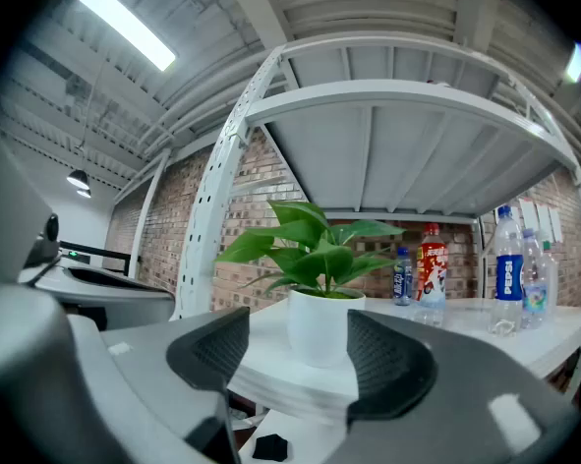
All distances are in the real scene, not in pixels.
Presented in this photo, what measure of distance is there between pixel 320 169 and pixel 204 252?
1.262 ft

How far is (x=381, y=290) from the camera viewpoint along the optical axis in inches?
23.49

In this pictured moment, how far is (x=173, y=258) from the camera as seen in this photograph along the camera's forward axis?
117.6 centimetres

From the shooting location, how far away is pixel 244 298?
0.828 meters

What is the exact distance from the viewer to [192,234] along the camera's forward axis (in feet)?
0.646

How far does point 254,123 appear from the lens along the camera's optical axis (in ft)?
0.803

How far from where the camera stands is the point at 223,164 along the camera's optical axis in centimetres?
21.1

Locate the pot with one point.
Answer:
(324, 322)

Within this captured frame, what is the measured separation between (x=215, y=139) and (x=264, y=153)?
876 millimetres

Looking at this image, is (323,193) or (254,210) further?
(254,210)

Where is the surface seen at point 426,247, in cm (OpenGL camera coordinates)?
(26.1, -2.9, -22.3)

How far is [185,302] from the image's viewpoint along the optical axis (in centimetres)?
17.2

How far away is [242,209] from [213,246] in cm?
85.4

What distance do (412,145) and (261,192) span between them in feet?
2.868

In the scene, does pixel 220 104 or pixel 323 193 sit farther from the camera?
pixel 220 104

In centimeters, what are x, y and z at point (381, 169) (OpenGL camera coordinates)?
(26.7, 18.5, -37.5)

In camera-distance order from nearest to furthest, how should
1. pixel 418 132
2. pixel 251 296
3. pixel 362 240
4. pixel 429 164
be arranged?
pixel 418 132 → pixel 429 164 → pixel 362 240 → pixel 251 296

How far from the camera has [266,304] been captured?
0.772 m
